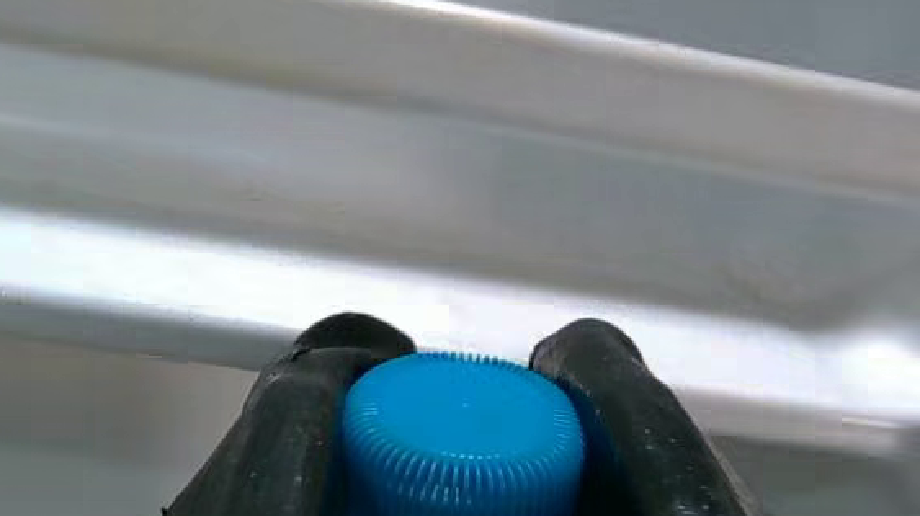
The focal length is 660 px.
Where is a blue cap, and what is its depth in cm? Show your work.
Location: (460, 446)
Edge pixels: (347, 473), (580, 473)
Size in pixels = 580 − 347 = 233 px
True size ≈ 2.5 cm
Depth = focal length × true size / size in pixels = 660 × 2.5 / 233 = 7.1 cm
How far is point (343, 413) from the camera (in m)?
0.075
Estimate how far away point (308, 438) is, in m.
0.066
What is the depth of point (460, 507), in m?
0.067
